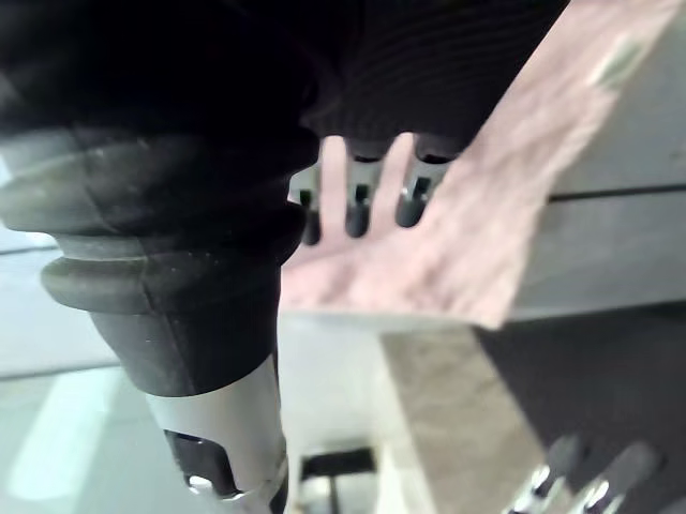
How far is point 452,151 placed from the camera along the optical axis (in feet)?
0.389

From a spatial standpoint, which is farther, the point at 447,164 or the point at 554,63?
the point at 554,63

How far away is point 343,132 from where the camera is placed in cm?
9.5

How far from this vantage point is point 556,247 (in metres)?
0.441

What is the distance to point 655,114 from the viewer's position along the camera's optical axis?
0.327 m

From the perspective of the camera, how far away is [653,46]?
0.285 m

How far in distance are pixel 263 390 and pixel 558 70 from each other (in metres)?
0.379

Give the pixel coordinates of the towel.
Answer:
(472, 225)

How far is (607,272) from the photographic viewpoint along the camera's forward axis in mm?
483

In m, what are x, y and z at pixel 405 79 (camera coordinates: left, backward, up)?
(-0.016, -0.071, 0.042)

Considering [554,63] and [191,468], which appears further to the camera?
[554,63]

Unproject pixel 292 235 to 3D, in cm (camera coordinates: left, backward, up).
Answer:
(0.9, -6.9, 0.7)

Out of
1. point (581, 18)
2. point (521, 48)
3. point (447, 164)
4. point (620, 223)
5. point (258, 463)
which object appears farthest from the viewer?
point (620, 223)

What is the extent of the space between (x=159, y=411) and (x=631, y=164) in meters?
0.505

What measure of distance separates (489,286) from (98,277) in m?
0.419

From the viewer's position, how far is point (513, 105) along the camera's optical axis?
312 mm

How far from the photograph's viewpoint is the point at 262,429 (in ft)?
0.288

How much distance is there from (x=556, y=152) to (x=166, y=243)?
409mm
